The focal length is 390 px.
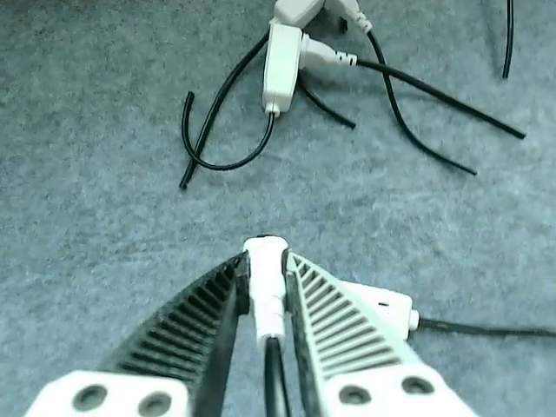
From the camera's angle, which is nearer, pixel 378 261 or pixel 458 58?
pixel 378 261

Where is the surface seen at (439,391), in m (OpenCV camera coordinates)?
(0.029, 0.033, 0.072)

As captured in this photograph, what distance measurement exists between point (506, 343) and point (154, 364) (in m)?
0.240

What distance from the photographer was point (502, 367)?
0.797ft

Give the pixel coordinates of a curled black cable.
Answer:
(201,162)

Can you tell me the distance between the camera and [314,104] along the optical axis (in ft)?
0.901

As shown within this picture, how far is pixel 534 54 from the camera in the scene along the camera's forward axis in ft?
0.937

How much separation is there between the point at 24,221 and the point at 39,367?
0.092 m

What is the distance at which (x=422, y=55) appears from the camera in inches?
11.20

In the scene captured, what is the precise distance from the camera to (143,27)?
0.935 ft

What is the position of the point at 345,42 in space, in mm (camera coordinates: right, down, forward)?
(49, -121, 285)

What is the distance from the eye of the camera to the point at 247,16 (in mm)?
288

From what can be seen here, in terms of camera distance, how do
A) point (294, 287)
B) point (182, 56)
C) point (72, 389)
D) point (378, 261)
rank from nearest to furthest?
point (72, 389)
point (294, 287)
point (378, 261)
point (182, 56)

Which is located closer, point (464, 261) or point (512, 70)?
point (464, 261)

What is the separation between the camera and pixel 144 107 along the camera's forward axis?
0.272 m

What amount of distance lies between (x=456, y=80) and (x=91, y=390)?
291 millimetres

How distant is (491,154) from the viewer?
0.883ft

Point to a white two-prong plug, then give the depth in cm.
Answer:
(265,300), 11.8 cm

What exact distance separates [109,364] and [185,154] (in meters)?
0.198
